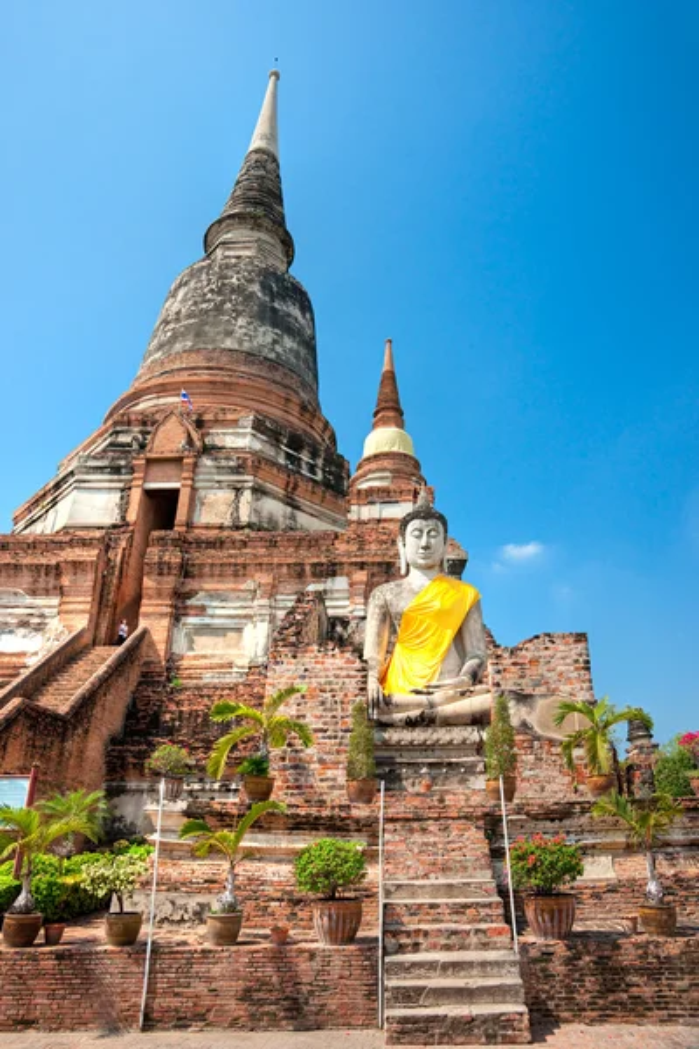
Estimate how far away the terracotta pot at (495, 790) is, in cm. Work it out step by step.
Opposite edges: (485, 788), (516, 788)
True span ~ 32.2 cm
Span in pixels = 516 - 485 = 31 px
Focal length ~ 800 px
Depth = focal length * true span / span in pixels = 800 * 32.2 / 31 = 831.0 cm
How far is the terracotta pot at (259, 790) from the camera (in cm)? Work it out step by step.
Opposite edges: (242, 785), (273, 785)
True span ~ 34.9 cm
Span in pixels = 273 - 242 = 31 px
Depth = focal length * true span / span in pixels = 800 * 34.9 / 31 = 900.6 cm
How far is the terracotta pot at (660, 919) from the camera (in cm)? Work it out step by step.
Opposite edges: (639, 919), (676, 919)
True span ~ 31.7 cm
Span in pixels = 676 - 639 = 37 px
Depth = focal length * true span / span in pixels = 800 * 31.7 / 37 = 685.4 cm
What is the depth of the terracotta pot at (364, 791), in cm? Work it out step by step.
Opposite edges: (346, 791), (376, 791)
True span ~ 31.8 cm
Span in pixels = 376 - 346 = 30 px
Depth = focal length * true span / span in pixels = 800 * 31.8 / 30 = 848.0 cm
